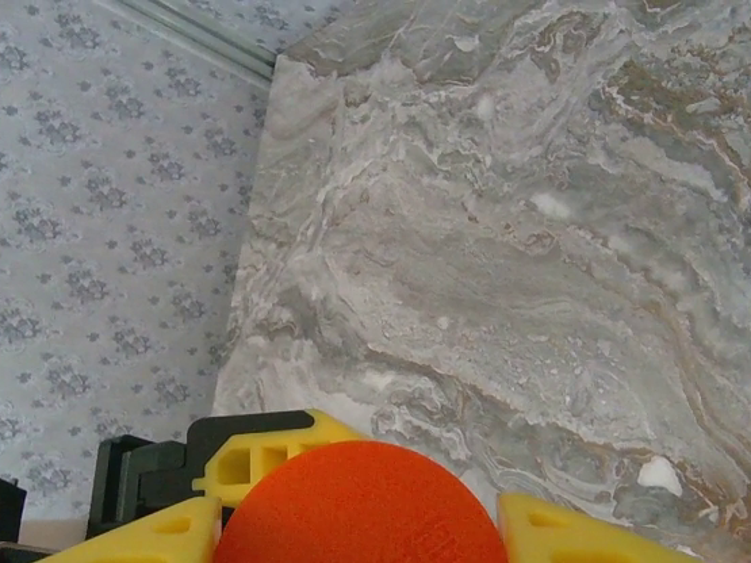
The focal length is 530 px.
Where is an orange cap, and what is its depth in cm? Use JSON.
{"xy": [361, 547], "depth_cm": 7.4}
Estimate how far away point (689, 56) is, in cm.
30.0
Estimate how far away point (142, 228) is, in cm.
67.3
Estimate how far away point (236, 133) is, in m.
0.744
